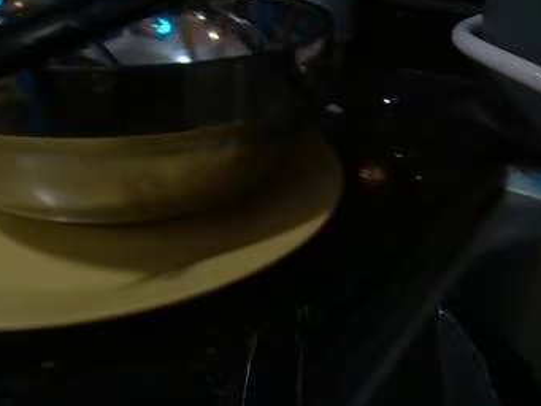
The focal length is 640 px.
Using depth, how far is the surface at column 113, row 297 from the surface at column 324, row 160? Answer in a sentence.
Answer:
The Euclidean distance from the surface at column 113, row 297 to the surface at column 324, row 160 measures 10.8cm.
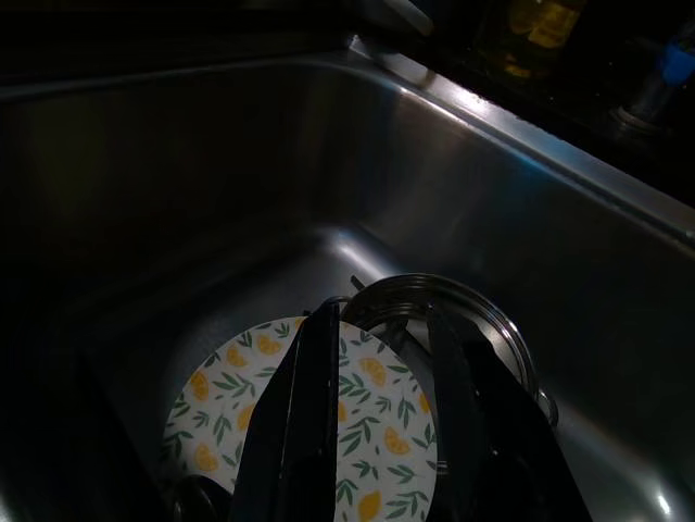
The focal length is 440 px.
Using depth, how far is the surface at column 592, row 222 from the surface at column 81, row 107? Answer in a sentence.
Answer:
The Euclidean distance from the surface at column 592, row 222 to the surface at column 81, row 107 measures 35.2cm.
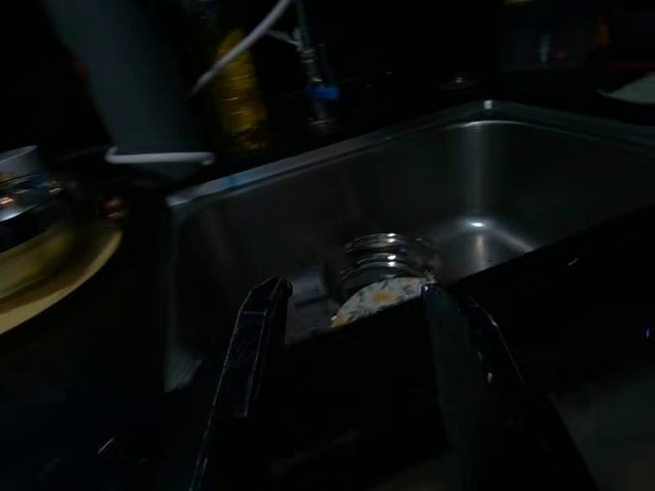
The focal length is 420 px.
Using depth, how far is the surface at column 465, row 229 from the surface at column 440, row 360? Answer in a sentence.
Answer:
The Euclidean distance from the surface at column 465, row 229 to the surface at column 440, row 360 measures 60.2cm.
